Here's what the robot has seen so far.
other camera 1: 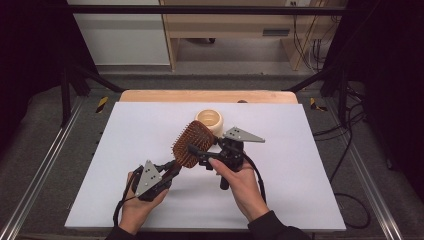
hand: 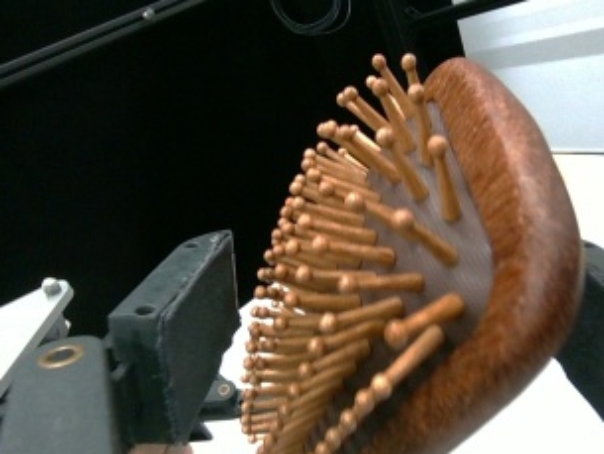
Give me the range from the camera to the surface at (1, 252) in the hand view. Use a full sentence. The depth of the surface at (1, 252) in the hand view is 107.8 centimetres.
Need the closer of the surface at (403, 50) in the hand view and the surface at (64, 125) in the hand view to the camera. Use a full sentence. From the camera's viewpoint, the closer of the surface at (403, 50) in the hand view and the surface at (64, 125) in the hand view is the surface at (64, 125) in the hand view.
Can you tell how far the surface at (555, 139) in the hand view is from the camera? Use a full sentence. The scene depth at the surface at (555, 139) in the hand view is 144.2 centimetres.
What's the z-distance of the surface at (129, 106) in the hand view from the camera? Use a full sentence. The surface at (129, 106) in the hand view is at a depth of 114.4 centimetres.
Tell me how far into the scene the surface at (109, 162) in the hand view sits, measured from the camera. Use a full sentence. The surface at (109, 162) in the hand view sits 114.7 centimetres from the camera.
